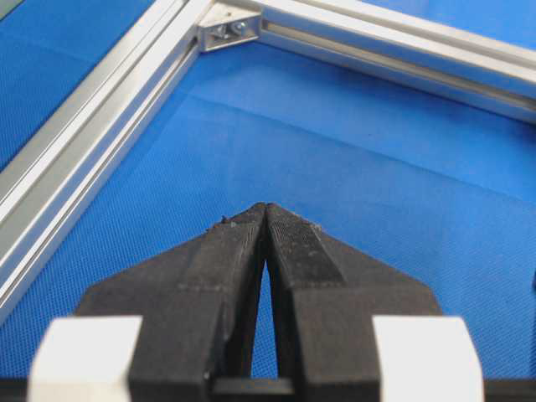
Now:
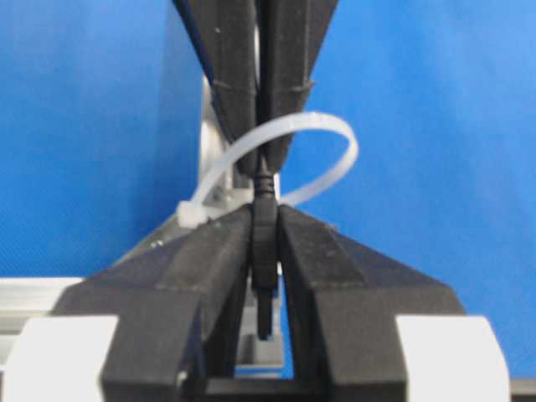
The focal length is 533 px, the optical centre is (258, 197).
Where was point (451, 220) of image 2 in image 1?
out of view
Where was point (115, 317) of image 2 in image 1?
on the gripper
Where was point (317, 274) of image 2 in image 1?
on the gripper
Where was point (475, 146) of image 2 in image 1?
out of view
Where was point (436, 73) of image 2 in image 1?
out of view
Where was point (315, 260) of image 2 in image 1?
on the gripper
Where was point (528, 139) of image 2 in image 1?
out of view
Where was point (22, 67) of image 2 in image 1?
hidden
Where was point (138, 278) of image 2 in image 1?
on the gripper
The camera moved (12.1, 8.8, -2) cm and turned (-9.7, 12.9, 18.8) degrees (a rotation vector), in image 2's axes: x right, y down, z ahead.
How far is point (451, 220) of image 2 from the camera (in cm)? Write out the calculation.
Match in image 1: out of view, so can't triangulate
Depth ≈ 21.8 cm
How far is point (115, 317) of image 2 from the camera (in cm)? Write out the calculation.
Match in image 1: it moves with the camera, so can't triangulate
Depth ≈ 6.8 cm
